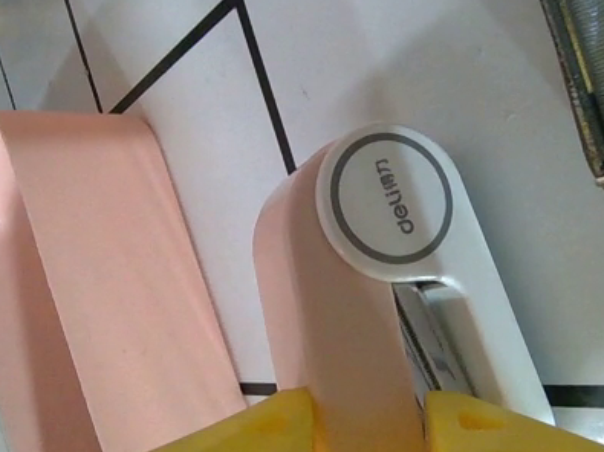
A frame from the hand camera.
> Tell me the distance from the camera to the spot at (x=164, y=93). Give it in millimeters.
187 millimetres.
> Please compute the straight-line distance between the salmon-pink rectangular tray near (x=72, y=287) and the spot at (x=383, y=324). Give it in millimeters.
101 millimetres.
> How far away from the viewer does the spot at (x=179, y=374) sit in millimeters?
177 millimetres.
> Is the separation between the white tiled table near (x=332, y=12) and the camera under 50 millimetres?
No.
